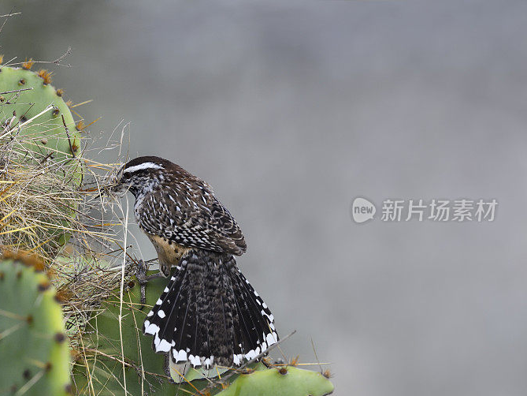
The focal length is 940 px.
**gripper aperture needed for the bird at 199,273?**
81 millimeters, roughly.

